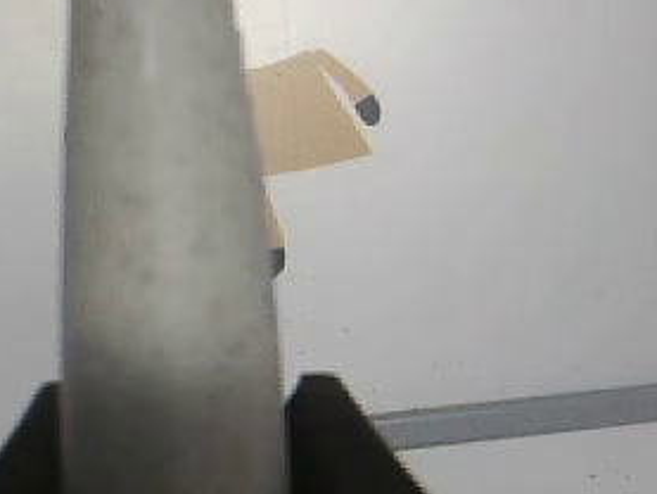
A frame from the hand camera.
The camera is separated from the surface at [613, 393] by 0.26 m.
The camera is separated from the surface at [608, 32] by 0.26 m.
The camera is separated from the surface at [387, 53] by 0.25 m.
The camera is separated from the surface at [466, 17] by 0.26 m.
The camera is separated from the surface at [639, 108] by 0.26 m.
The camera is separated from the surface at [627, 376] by 0.26 m.
